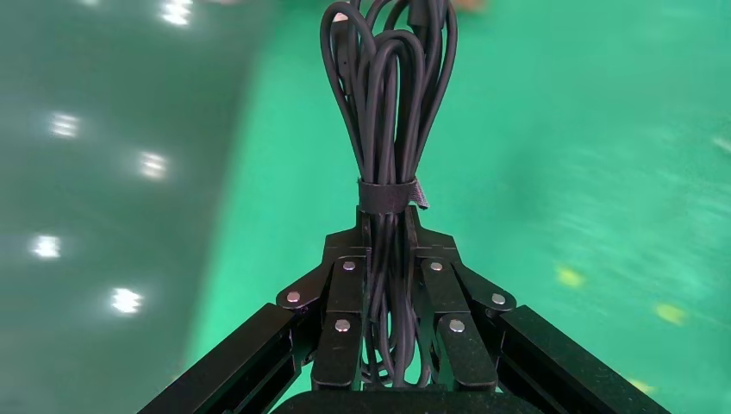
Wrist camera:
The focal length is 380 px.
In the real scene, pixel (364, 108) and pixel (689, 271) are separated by 26 centimetres, point to point.
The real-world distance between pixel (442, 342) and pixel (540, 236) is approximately 22 centimetres.
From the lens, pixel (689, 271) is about 25 centimetres away.
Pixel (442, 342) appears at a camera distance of 9 centimetres.
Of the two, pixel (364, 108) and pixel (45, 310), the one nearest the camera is pixel (364, 108).
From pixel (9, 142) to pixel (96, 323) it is 32 centimetres.
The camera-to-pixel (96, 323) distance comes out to 54 centimetres.
